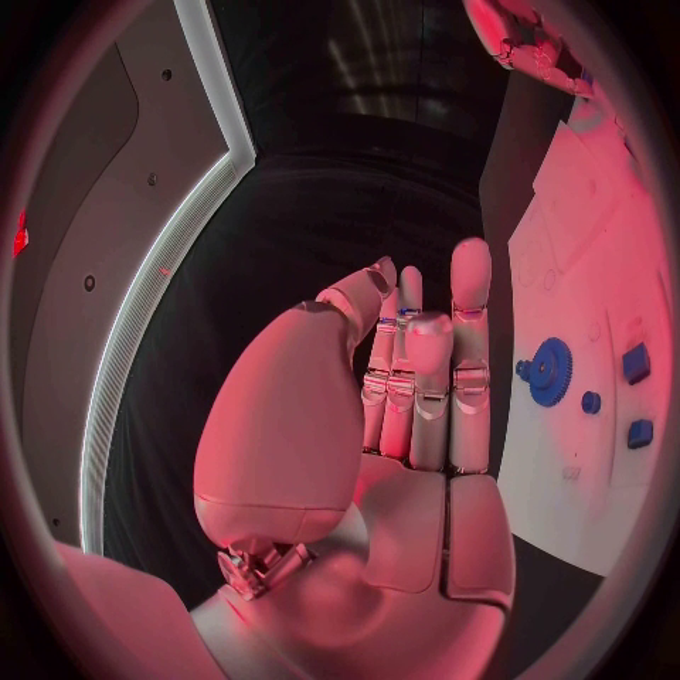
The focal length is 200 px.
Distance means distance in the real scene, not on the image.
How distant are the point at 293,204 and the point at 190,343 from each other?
2.529 ft

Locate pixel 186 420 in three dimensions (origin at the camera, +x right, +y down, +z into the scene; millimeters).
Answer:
(-642, 263, 617)

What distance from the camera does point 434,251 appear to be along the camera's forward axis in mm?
667

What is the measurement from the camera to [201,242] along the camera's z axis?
3.365 feet

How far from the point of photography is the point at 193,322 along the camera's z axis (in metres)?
0.784

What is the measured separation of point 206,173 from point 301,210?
931 millimetres

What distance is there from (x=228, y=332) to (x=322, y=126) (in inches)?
45.91

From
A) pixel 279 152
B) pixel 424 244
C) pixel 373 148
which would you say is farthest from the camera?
pixel 279 152

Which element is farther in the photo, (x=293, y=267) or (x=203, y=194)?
(x=203, y=194)

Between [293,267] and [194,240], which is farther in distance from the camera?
[194,240]

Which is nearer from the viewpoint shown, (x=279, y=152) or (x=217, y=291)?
(x=217, y=291)

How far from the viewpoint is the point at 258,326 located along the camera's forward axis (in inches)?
27.61

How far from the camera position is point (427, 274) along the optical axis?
0.641 metres

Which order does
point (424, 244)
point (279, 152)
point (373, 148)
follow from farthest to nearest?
point (279, 152)
point (373, 148)
point (424, 244)

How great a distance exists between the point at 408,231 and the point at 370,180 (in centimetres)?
37.1

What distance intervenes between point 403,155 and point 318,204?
0.582m

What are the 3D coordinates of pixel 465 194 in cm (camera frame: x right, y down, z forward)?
(62.9, -59.5, 75.4)

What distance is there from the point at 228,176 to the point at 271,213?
2.363 feet

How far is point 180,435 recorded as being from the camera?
596mm

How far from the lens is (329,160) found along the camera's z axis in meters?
1.025

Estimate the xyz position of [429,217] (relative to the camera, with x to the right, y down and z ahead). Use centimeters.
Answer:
(38.5, -43.1, 72.7)

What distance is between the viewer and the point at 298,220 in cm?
86.7

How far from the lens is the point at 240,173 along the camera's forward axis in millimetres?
1241
